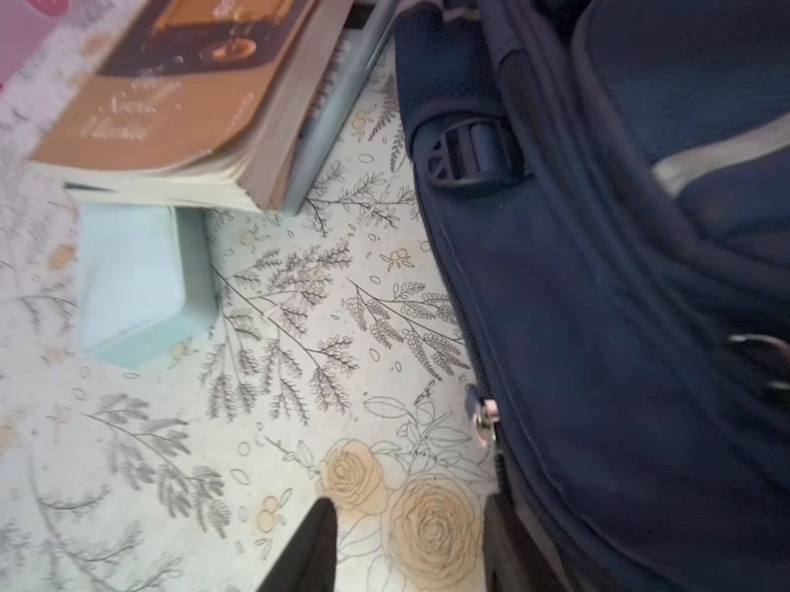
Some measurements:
Q1. To bring the calculator into the middle of the view after focusing on the brown book, should I tell the operator to pan left or right?
A1. right

Q2. Which way should a virtual pan shift the view, left or right, so that the light blue box at (140,281) drifts toward the centre?
A2. left

Q3. Is the light blue box at (140,281) less or more of a hazard to an arm working on the left side of the view than to one on the right?
A3. more

Q4. Sweeping right in the camera image, does the gripper travel away from or toward the brown book?
A4. away from

